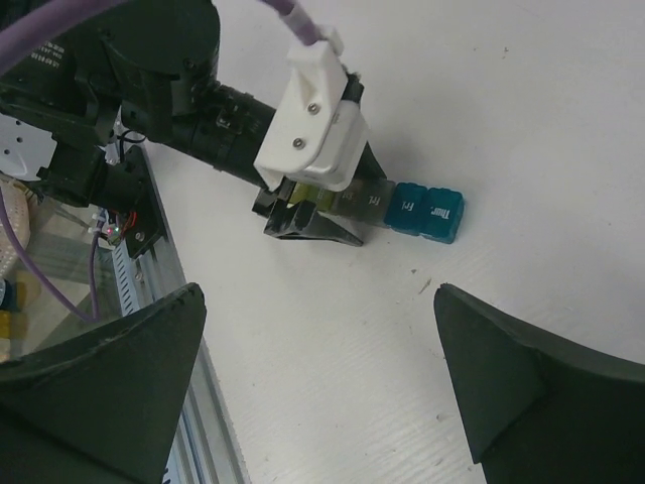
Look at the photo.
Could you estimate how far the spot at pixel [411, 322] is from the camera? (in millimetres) Approximately 316 millimetres.
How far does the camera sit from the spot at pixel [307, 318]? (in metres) That's 0.369 metres.
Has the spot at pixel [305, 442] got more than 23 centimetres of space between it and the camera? yep
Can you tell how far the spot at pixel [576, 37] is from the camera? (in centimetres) Estimated at 30.9 centimetres.
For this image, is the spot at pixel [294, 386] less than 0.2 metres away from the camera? nope
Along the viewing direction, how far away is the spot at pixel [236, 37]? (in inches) 22.5 inches.
